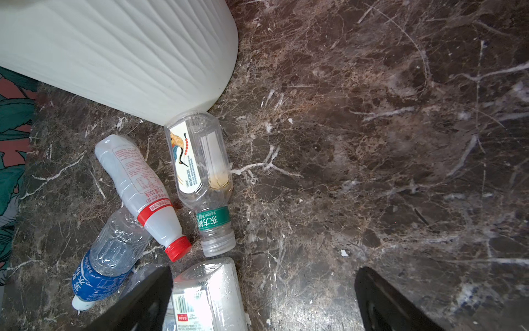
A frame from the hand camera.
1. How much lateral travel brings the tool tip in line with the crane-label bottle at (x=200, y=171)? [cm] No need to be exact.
left 7 centimeters
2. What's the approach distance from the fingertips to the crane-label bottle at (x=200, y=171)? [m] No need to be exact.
0.12 meters
